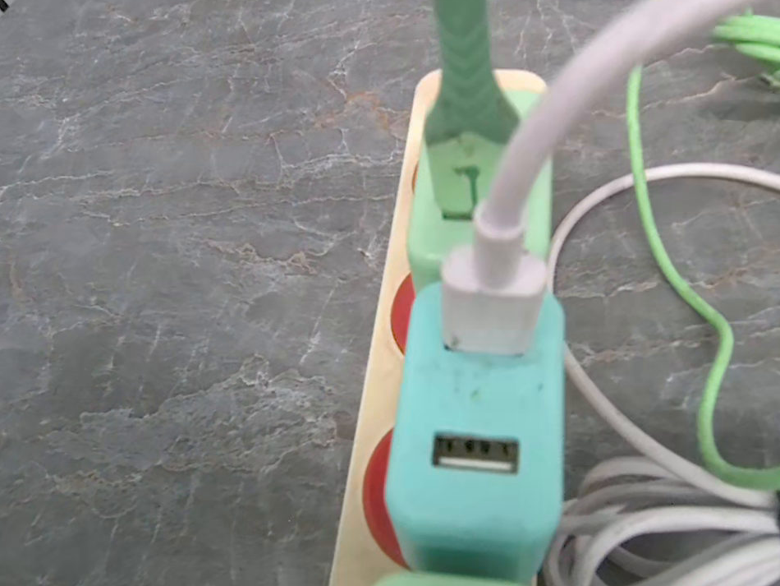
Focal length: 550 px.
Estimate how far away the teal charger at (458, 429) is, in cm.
7.9
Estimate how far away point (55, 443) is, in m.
0.192
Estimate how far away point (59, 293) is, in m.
0.224
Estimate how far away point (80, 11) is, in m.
0.319
